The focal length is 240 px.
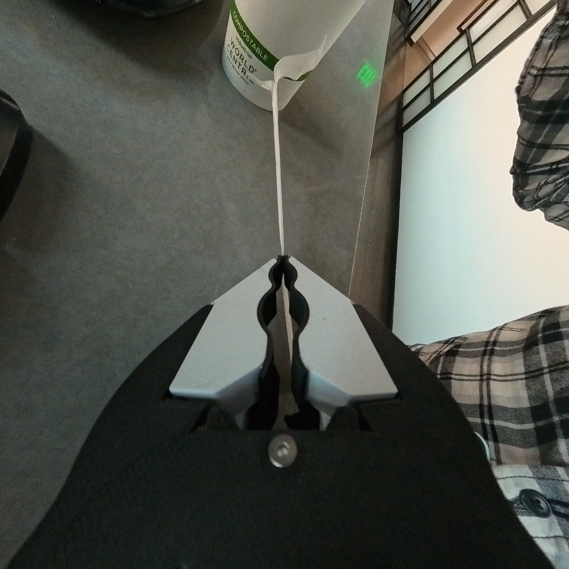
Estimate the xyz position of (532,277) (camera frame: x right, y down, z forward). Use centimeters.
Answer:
(132.6, -3.9, 127.4)

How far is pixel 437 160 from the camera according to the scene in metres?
2.18

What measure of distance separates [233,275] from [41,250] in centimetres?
8.8

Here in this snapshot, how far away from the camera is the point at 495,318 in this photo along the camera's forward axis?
1.33m

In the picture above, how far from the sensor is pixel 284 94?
199 mm

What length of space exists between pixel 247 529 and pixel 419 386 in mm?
52

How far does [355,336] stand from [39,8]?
0.774 feet

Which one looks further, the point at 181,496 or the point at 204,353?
the point at 204,353

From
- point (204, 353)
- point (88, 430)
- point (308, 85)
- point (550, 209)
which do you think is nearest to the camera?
point (204, 353)

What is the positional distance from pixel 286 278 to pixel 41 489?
0.13 meters

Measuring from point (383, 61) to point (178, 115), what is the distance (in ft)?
1.29

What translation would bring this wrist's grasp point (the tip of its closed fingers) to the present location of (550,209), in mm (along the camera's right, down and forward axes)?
(327, -76, 141)

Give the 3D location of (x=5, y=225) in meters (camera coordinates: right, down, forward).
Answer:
(-0.118, -0.025, 0.101)

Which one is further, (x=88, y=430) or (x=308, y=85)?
(x=308, y=85)

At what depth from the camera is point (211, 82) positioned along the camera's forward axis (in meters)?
0.18

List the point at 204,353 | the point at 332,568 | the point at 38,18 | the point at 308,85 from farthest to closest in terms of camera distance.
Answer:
the point at 308,85, the point at 38,18, the point at 204,353, the point at 332,568

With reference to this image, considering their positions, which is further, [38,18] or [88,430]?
[38,18]

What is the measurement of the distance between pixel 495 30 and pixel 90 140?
3.85 m

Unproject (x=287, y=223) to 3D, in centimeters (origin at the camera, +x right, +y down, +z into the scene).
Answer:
(0.2, -4.7, 18.5)

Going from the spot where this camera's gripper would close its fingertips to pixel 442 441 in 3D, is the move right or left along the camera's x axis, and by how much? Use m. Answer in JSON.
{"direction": "right", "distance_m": 0.036}

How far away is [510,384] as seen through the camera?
166 mm

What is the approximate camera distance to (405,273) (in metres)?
1.93

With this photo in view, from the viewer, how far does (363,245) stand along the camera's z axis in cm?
197.6

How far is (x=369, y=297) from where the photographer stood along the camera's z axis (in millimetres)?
1835

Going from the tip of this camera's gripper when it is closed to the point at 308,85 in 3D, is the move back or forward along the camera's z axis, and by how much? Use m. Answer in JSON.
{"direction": "forward", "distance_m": 0.097}

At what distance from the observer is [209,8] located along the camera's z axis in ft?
0.66

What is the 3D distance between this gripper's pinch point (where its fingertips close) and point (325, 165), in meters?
0.13
